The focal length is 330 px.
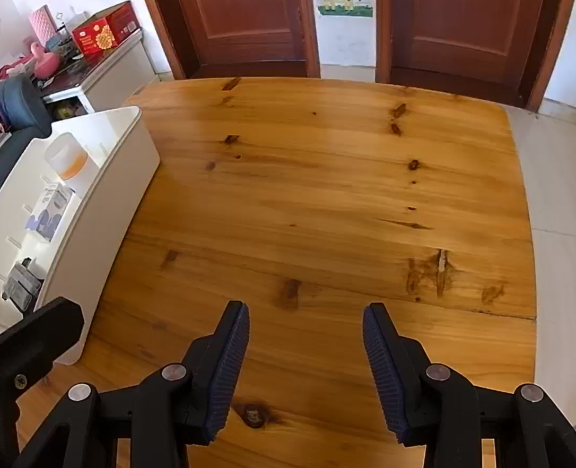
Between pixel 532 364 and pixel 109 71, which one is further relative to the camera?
pixel 109 71

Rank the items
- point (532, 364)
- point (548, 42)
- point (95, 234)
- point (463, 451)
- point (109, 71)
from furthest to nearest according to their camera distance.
point (109, 71) > point (548, 42) > point (95, 234) > point (532, 364) > point (463, 451)

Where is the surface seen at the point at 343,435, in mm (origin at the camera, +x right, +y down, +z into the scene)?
(41, 157, 217)

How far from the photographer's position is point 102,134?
15.73 inches

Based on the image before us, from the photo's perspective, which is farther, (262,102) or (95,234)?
(262,102)

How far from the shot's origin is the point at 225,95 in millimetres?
474

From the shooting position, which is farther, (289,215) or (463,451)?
(289,215)

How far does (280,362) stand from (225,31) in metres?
1.927

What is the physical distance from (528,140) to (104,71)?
6.975 feet

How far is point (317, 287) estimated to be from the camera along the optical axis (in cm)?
28.7

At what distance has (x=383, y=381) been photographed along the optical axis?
85 mm

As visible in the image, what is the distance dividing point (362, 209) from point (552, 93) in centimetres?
166.6

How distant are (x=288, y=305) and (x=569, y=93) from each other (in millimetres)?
1832

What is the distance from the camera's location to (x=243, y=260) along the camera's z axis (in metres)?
0.315

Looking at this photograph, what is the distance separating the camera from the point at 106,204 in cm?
31.4

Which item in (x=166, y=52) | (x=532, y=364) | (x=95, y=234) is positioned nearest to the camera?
(x=532, y=364)

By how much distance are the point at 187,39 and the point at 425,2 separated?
1.372m

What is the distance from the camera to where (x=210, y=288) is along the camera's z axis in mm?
304

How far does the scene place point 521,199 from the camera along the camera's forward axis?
0.967ft

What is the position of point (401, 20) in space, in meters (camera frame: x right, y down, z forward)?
(0.556, -1.068, 1.305)

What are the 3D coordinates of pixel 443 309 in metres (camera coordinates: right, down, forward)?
(0.134, 0.066, 0.255)

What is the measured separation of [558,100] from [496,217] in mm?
1618

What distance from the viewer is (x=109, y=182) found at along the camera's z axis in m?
0.313
